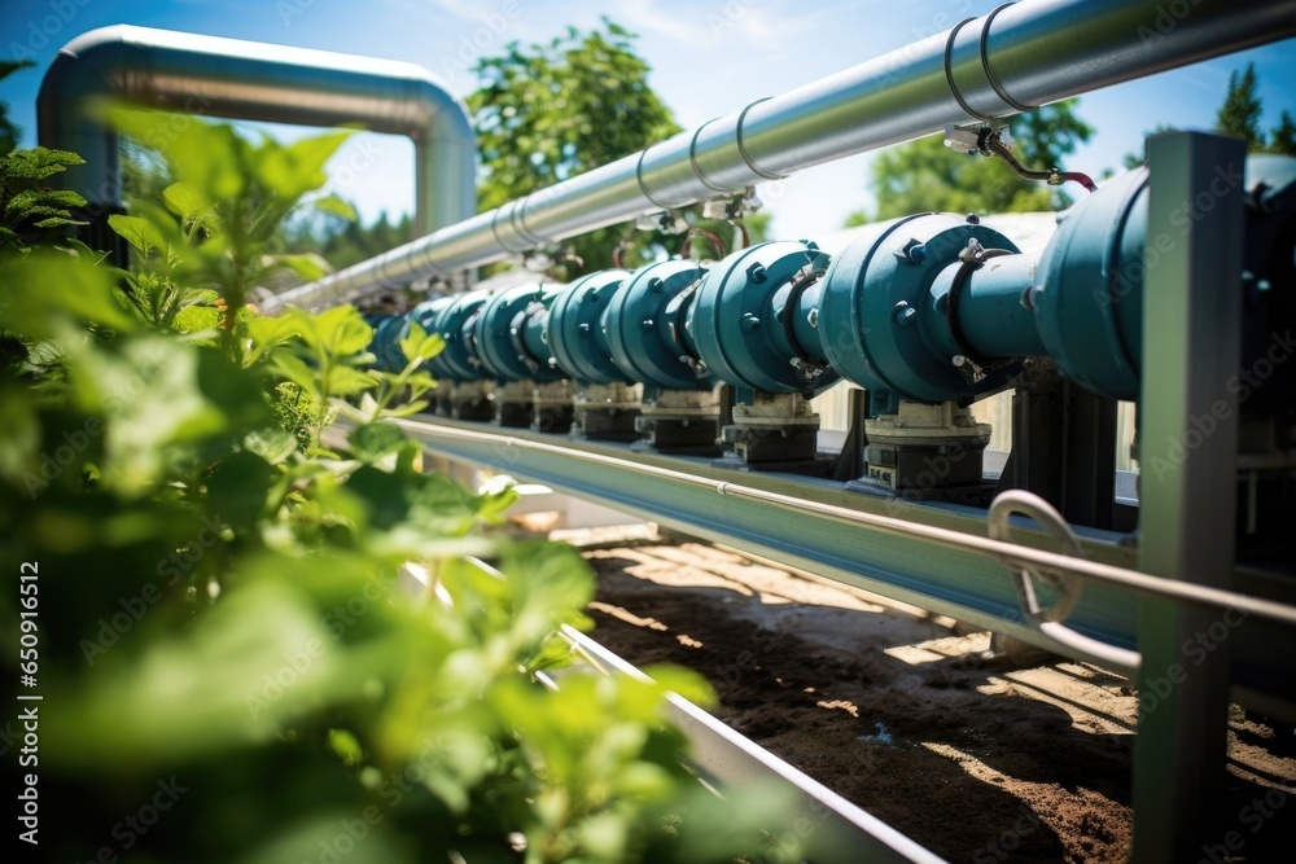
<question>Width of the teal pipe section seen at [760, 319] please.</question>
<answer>That'd be about 0.43 m.</answer>
